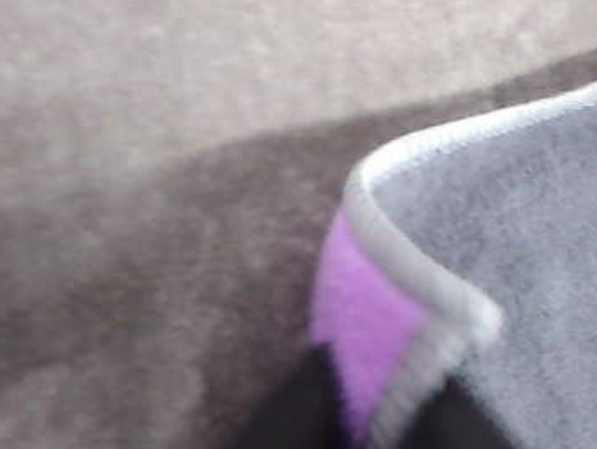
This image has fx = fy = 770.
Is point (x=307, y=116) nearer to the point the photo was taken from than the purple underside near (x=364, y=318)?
No.
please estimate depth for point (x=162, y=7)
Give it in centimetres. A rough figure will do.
13 centimetres.
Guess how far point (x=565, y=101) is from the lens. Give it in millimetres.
171 millimetres.
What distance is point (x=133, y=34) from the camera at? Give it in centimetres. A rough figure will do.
13 centimetres.
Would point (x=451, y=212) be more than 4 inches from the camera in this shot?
Yes.
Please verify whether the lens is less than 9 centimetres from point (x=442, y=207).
No.
